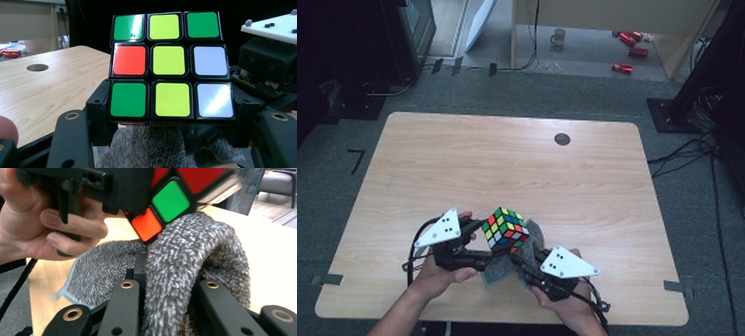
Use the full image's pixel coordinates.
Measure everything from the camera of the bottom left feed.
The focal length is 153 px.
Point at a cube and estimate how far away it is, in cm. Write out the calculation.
Location: (168, 199)
Opposite edges: (157, 210), (183, 191)
Size in the image = √((183 − 157)² + (210 − 191)²) = 32 px
Actual size ≈ 1.6 cm
Depth = focal length × actual size / size in the image = 153 × 1.6 / 32 = 7.7 cm
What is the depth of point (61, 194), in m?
0.103
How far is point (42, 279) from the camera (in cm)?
26.4
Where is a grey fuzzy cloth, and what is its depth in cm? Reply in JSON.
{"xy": [181, 269], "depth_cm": 6.1}
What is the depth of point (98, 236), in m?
0.161
